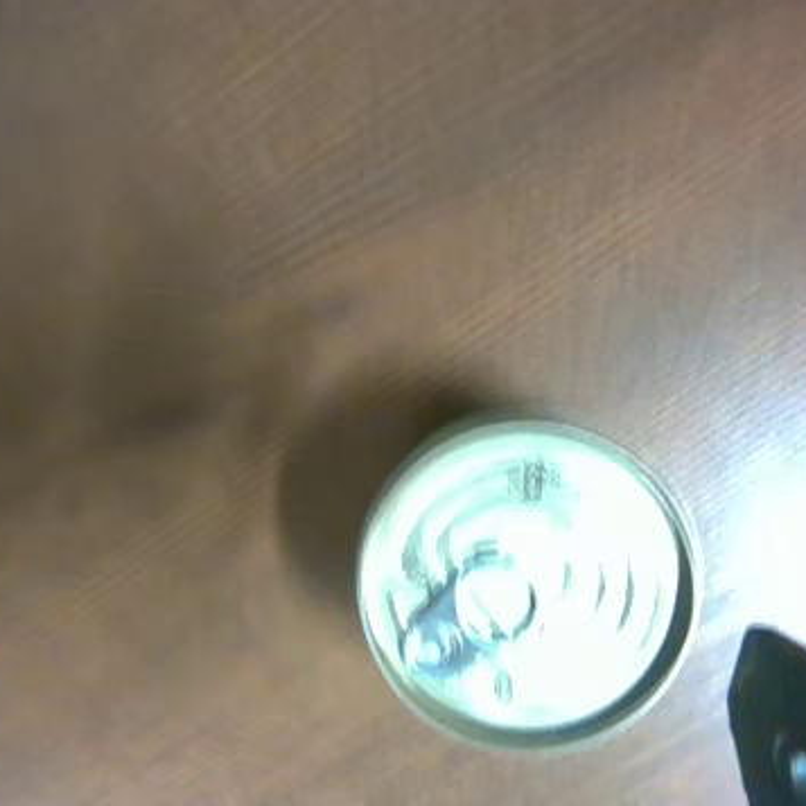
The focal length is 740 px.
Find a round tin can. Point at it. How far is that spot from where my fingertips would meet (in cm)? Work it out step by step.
Where the fingertips would meet: at (355, 667), depth ≈ 9.5 cm
Round tin can: at (531, 554), depth ≈ 16.7 cm
Ahead = object depth − fingertip depth = 16.7 − 9.5 = 7.2 cm
Right of the fingertips ≈ 4.0 cm
Down from the fingertips ≈ 0.1 cm
Total distance = √(ahead² + right² + down²) = √(7.2² + 4.0² + 0.1²) = 8.2 cm
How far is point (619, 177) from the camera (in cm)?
19.0
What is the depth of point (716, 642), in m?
0.194
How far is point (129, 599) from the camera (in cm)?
20.8
